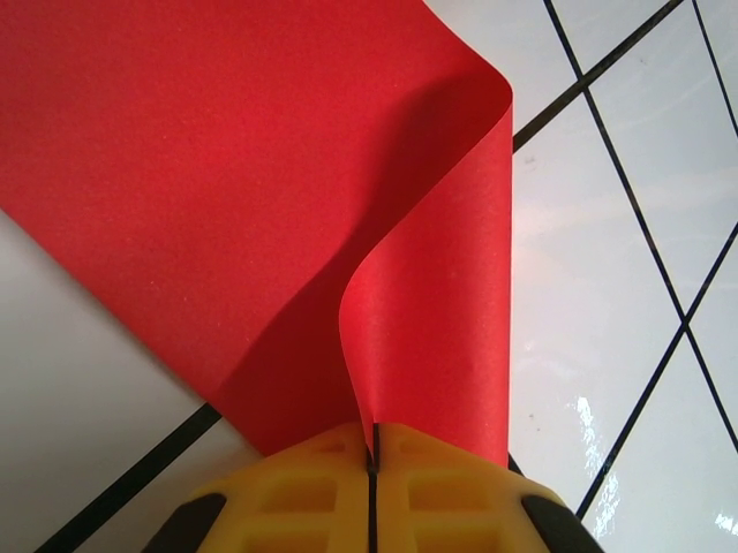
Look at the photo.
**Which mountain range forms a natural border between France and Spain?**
The Pyrenees form a natural border between France and Spain.

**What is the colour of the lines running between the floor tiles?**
Black

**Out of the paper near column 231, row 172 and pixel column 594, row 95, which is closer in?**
The paper near column 231, row 172

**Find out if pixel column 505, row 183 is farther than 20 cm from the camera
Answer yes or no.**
No

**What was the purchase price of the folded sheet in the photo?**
The photo cannot show this.

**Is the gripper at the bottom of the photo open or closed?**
Closed

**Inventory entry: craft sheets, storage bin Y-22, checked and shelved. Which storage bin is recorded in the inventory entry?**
The recorded storage bin is Y-22.

